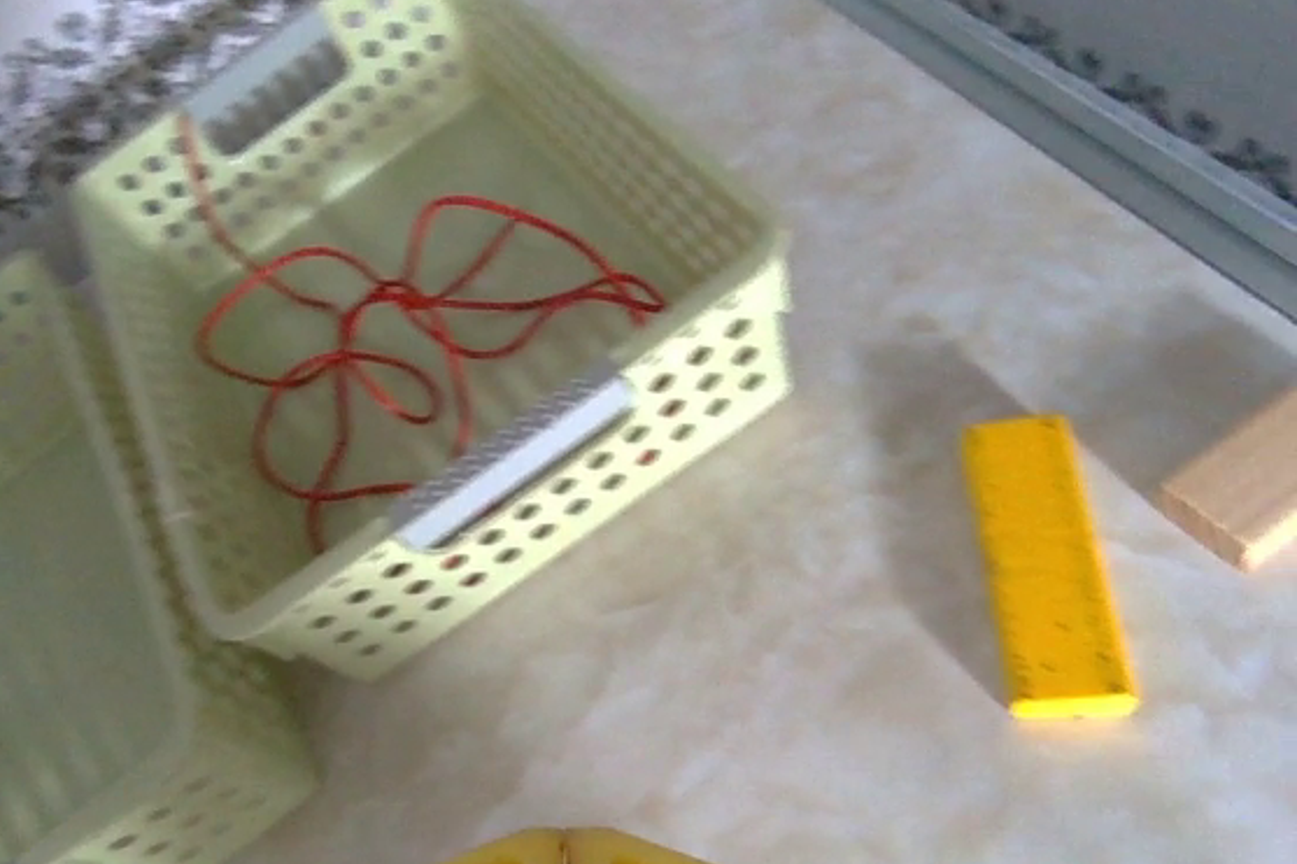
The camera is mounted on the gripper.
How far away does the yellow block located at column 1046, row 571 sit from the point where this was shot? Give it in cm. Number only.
25.9
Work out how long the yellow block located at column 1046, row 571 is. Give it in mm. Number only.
92
